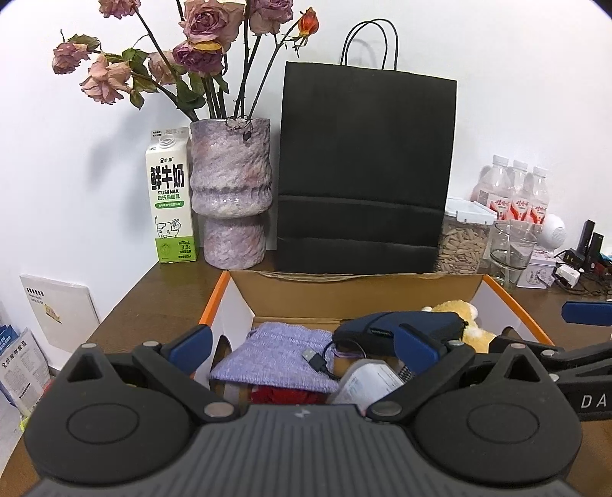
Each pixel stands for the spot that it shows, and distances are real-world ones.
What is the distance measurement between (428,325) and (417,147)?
0.275m

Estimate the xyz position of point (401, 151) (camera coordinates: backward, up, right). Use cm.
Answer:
(-37.6, 15.0, 14.1)

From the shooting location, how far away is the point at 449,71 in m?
0.403

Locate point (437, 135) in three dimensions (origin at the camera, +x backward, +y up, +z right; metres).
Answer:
(-0.353, 0.174, 0.192)

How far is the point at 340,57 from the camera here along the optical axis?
1.296 ft

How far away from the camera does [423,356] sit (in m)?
0.107

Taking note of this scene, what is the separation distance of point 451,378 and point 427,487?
4.3cm

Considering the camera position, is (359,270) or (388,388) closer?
(388,388)

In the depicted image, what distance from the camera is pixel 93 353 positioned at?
2.84 inches

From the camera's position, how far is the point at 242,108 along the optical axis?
355mm

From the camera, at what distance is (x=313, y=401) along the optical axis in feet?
0.663

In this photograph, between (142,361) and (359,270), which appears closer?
(142,361)

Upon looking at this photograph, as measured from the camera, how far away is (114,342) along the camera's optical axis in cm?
28.5

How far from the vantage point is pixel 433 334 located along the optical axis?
0.640 ft

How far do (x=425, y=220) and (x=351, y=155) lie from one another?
0.151 metres

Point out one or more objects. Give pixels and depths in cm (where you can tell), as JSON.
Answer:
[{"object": "navy zip case", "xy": [420, 320], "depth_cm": 21.4}, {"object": "milk carton", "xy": [170, 199], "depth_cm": 43.5}, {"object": "USB cable", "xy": [318, 358]}, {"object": "orange cardboard box", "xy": [356, 296], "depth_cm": 33.4}, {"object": "purple cloth pouch", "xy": [275, 356]}, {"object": "white bottle", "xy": [367, 382], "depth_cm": 18.6}]

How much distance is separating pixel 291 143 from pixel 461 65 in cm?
37.9

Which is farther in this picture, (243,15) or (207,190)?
(207,190)
